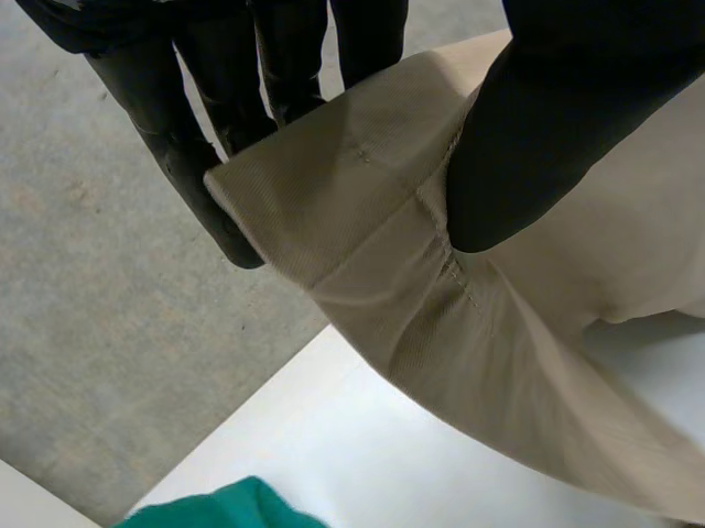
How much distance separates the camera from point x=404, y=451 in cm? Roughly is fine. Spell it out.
forty-three centimetres
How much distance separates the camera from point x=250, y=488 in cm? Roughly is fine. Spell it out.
forty-five centimetres
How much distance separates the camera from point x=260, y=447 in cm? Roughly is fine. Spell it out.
fifty-nine centimetres
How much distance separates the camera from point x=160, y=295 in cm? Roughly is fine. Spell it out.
sixty-five centimetres
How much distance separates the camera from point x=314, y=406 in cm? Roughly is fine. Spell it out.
fifty-nine centimetres
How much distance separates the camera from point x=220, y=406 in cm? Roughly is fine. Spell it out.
seventy-one centimetres
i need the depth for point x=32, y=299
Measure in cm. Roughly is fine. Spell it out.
fifty-eight centimetres
